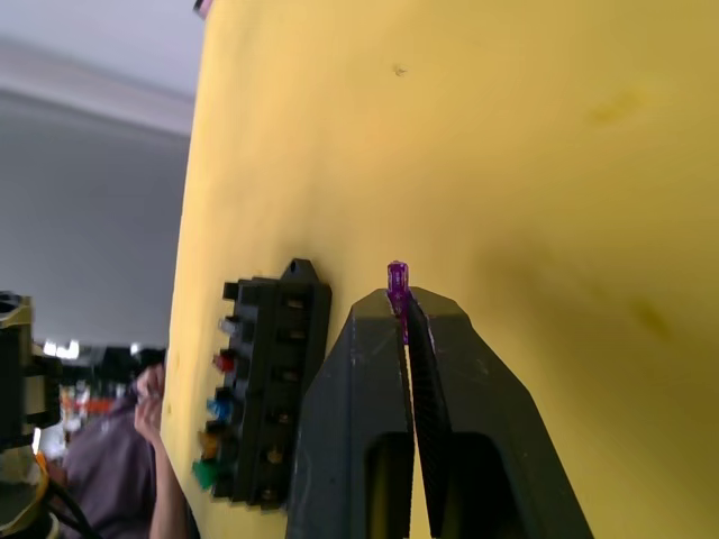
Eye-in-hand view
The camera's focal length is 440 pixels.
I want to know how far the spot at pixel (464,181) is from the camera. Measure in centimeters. Maybe 11.7 cm.
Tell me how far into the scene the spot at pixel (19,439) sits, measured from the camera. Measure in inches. The depth is 8.3 in.
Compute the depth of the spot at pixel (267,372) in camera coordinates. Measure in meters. Somewhere near 0.169 m.
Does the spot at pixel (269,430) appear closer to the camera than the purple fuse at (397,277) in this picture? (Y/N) N.
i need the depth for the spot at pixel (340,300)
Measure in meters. I'd say 0.172 m.
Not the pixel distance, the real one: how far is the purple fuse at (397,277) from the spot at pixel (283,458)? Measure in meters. My estimate is 0.110 m.
